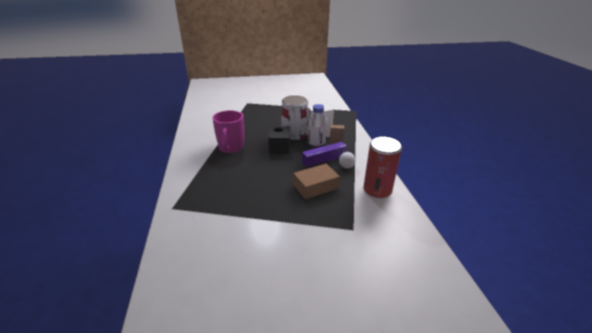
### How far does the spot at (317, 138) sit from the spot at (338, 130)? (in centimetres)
5.7 centimeters

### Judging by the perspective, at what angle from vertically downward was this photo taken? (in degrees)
56 deg

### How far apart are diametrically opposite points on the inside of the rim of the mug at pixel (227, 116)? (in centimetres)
7.3 centimeters

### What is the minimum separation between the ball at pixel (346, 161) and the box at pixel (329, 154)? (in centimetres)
2.4 centimeters

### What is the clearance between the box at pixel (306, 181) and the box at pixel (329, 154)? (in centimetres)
5.2 centimeters

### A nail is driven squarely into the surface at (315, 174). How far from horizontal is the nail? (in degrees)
90 deg

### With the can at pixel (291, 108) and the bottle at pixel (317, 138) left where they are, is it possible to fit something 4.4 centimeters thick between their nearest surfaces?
no

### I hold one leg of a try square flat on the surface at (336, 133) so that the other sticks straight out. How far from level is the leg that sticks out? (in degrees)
0 deg

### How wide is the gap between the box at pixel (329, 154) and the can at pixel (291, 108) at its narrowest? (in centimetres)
10.3 centimeters

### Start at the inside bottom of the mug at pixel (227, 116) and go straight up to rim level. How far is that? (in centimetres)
8.5 centimeters

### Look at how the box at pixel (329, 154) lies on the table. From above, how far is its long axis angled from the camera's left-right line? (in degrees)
27 deg

